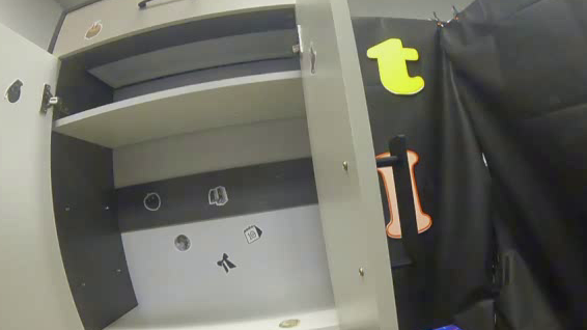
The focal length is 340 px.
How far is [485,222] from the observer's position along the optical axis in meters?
0.991

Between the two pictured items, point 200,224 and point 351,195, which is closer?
point 351,195

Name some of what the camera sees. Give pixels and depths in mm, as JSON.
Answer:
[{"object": "back panel", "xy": [225, 242], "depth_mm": 709}]

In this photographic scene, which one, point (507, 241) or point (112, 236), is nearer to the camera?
point (112, 236)

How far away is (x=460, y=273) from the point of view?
0.984 meters

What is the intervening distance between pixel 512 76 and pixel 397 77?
42.3 cm

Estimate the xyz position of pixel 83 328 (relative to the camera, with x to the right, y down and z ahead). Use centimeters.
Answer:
(-39.3, 29.3, 43.2)

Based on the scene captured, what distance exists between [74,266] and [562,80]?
1191 mm

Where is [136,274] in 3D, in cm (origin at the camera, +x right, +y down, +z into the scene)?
(-37.7, 26.5, 67.0)

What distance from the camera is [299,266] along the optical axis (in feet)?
2.342

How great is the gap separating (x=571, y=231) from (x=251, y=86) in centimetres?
88.6

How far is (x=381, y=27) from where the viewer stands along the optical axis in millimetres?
1195

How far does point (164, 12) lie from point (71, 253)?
0.507m

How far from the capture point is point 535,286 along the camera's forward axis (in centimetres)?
80.8

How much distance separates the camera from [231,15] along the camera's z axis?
518 millimetres

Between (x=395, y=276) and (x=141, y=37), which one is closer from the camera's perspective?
(x=141, y=37)

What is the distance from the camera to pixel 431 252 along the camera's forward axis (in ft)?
3.367

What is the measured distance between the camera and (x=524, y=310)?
801mm
